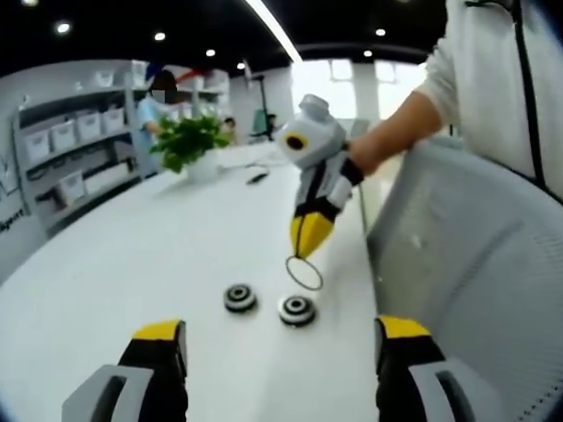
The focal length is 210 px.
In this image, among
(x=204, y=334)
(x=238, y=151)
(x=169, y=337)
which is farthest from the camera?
(x=238, y=151)

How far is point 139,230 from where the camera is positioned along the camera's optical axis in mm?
483

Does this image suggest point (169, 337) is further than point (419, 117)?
No

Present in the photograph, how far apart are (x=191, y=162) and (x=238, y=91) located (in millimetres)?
4994

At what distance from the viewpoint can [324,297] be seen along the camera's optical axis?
24.8 cm

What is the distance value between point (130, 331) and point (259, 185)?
1.866ft

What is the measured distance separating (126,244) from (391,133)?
1.978ft

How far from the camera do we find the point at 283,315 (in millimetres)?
210

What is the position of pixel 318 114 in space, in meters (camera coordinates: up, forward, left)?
(0.115, 0.232, -0.044)

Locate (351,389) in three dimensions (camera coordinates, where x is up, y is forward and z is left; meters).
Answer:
(-0.160, 0.135, -0.065)

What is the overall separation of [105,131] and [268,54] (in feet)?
13.879

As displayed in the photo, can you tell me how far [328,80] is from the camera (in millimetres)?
4398

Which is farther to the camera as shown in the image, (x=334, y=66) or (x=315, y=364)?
(x=334, y=66)

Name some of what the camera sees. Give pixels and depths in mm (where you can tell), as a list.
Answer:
- potted plant [191, 138]: 743 mm
- thin black rubber ring [303, 271]

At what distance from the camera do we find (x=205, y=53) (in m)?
3.477

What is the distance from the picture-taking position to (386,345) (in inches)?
2.98

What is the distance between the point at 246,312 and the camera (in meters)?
0.237

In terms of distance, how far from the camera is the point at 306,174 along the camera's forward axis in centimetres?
28.5
